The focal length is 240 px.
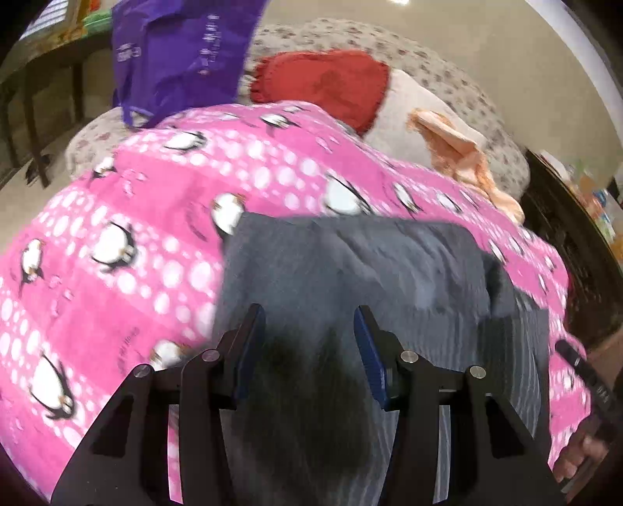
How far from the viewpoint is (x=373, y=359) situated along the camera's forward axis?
0.269 ft

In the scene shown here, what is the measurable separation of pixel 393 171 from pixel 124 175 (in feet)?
1.18

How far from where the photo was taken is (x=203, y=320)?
15.7 cm

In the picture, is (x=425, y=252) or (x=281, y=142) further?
(x=281, y=142)

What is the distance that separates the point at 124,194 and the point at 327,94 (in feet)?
2.00

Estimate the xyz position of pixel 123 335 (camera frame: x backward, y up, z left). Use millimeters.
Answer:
(-126, -57, 131)

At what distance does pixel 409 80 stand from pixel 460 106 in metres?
0.23

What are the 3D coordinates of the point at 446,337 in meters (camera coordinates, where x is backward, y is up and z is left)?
(-0.146, -0.060, -0.099)

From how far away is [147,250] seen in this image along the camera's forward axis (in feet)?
0.53

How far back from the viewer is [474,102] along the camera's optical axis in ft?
1.97

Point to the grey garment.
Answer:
(351, 265)

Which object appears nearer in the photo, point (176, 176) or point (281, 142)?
point (176, 176)

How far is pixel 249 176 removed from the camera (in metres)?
0.22

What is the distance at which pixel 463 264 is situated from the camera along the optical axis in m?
0.18

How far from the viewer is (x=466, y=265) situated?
0.596ft

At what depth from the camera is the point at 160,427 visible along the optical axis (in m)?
0.05

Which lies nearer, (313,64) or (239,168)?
(239,168)

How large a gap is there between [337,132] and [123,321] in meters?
0.31
